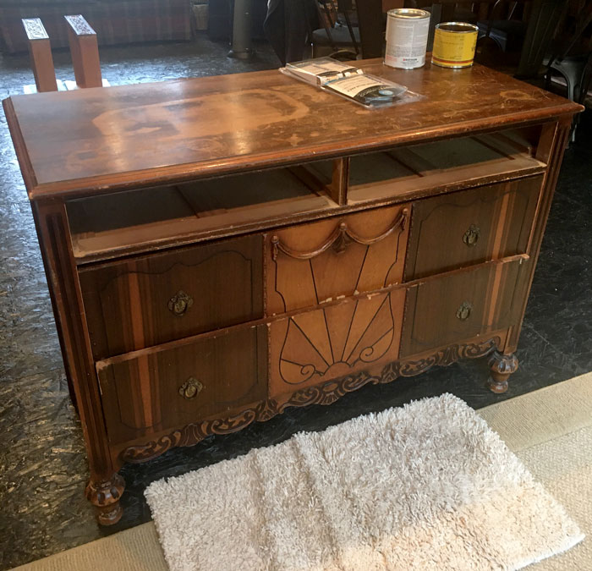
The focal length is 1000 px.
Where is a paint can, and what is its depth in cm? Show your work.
Location: (407, 37)
Endpoints: (403, 68), (409, 8)
Size in pixels = √((409 - 403)² + (68 - 8)²) = 60 px
Actual size ≈ 13.9 cm
Depth = focal length × actual size / size in pixels = 1000 × 13.9 / 60 = 231.7 cm
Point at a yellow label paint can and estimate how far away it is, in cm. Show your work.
Location: (454, 45)
Endpoints: (440, 65), (468, 24)
Size in pixels = √((468 - 440)² + (65 - 24)²) = 50 px
Actual size ≈ 11.6 cm
Depth = focal length × actual size / size in pixels = 1000 × 11.6 / 50 = 232.0 cm
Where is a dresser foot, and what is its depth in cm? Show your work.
Location: (106, 498)
Endpoints: (106, 480), (107, 524)
Size in pixels = √((107 - 106)² + (524 - 480)²) = 44 px
Actual size ≈ 9.4 cm
Depth = focal length × actual size / size in pixels = 1000 × 9.4 / 44 = 213.6 cm
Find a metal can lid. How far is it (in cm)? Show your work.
Location: (457, 27)
Endpoints: (435, 25), (478, 29)
Size in pixels = √((478 - 435)² + (29 - 25)²) = 43 px
Actual size ≈ 9.7 cm
Depth = focal length × actual size / size in pixels = 1000 × 9.7 / 43 = 225.6 cm
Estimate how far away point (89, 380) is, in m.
1.95
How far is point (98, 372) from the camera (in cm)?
195.7
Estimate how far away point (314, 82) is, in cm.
223.1
